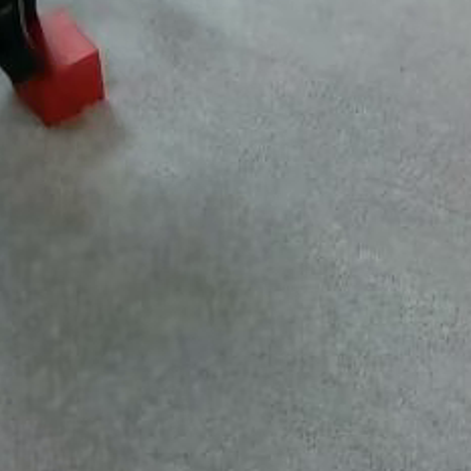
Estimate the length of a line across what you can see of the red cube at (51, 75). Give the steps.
True size ≈ 5.2 cm
Opposite edges: (21, 103), (91, 41)
Size in pixels = sqrt((91 - 21)^2 + (103 - 41)^2) = 94 px
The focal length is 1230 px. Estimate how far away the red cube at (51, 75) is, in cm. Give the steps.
Depth = focal length * true size / size in pixels = 1230 * 5.2 / 94 = 68.0 cm
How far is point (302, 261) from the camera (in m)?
0.604
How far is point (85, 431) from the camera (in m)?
0.553
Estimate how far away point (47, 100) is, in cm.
68.2
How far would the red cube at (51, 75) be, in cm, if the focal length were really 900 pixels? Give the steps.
Depth = focal length * true size / size in pixels = 900 * 5.2 / 94 = 49.8 cm
